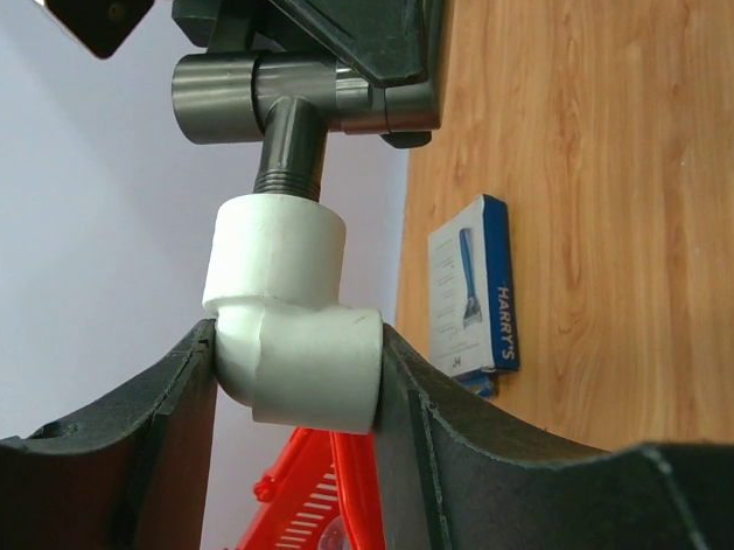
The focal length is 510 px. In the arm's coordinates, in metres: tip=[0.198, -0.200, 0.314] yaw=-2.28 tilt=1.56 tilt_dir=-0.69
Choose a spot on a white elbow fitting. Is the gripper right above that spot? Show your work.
White elbow fitting: pixel (298, 350)
Going straight down, the gripper lands: right of the image
Error right in the image ≈ 0.021 m (measured in the arm's xy plane; from this camera angle, the point appears left of the landing spot)
Error up in the image ≈ -0.018 m
Image right, in the arm's axes = (cos(yaw), sin(yaw)) = (cos(-2.28), sin(-2.28)) = (-0.651, -0.759)
Image up, in the arm's axes = (-sin(yaw), cos(yaw)) = (0.759, -0.651)
Move = error right · image right + error up · image up = 0.021 · (-0.651, -0.759) + (-0.018) · (0.759, -0.651) = (-0.027, -0.004) m
Goal = tip + move = (0.198, -0.200) + (-0.027, -0.004) = (0.171, -0.204) m
Length of the move = √((-0.027)² + (-0.004)²) = 0.027 m
Lined up (within 0.02 m)? 0.027 ≥ 0.02, so no
